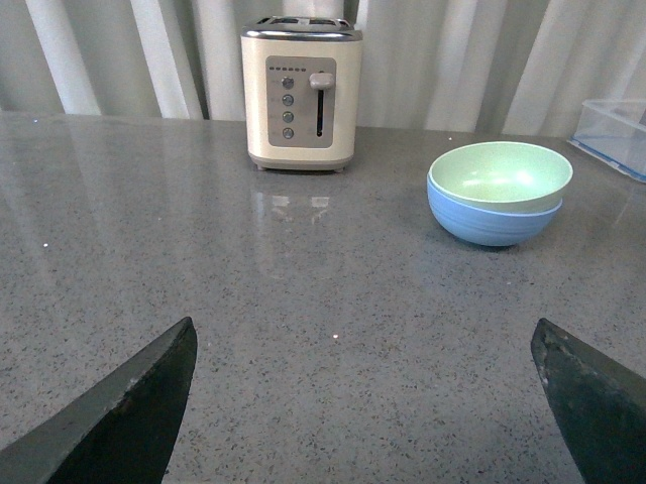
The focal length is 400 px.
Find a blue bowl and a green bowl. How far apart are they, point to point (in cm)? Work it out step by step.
Blue bowl: pixel (471, 224), depth ≈ 38.4 cm
Green bowl: pixel (508, 176), depth ≈ 46.2 cm
Difference in the image plane ≈ 9.3 cm
Depth difference = 46.2 - 38.4 = 7.8 cm
Distance = sqrt(difference in the image plane^2 + depth difference^2) = sqrt(9.3^2 + 7.8^2) = 12.1 cm
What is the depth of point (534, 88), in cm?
73.1
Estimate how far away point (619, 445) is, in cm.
7.5
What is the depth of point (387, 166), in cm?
60.4
